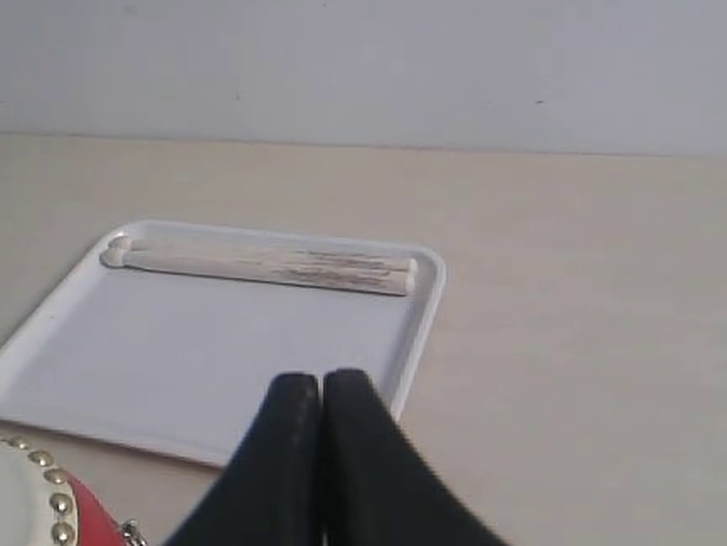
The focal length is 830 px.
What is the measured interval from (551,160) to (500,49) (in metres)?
0.096

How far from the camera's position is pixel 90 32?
720 millimetres

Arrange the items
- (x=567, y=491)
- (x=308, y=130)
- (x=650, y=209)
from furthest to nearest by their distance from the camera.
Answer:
(x=308, y=130) → (x=650, y=209) → (x=567, y=491)

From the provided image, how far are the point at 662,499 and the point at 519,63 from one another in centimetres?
34.3

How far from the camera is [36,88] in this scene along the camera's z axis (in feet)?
2.564

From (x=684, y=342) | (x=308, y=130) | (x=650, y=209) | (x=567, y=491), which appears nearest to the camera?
(x=567, y=491)

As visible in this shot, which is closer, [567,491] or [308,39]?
[567,491]

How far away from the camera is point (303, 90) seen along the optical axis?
0.699m

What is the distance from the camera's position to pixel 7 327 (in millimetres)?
562

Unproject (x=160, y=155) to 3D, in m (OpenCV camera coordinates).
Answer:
(-0.184, -0.106, 0.739)

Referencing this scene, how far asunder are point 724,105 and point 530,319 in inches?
9.25

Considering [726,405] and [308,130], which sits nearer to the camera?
[726,405]

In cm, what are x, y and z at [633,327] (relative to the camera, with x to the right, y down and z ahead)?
(15.7, 3.1, 50.4)

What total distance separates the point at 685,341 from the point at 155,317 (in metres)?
0.327

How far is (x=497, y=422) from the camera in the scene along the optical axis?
453 millimetres

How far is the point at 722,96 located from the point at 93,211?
48.9cm

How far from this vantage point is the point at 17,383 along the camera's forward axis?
517 millimetres

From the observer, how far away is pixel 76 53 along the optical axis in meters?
0.739

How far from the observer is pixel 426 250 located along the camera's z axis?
1.910 feet

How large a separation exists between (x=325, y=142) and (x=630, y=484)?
0.413 m

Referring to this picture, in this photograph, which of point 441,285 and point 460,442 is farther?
point 441,285

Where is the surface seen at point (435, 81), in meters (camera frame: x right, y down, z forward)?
(0.057, -0.153, 0.658)

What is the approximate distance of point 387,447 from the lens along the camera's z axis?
95 millimetres
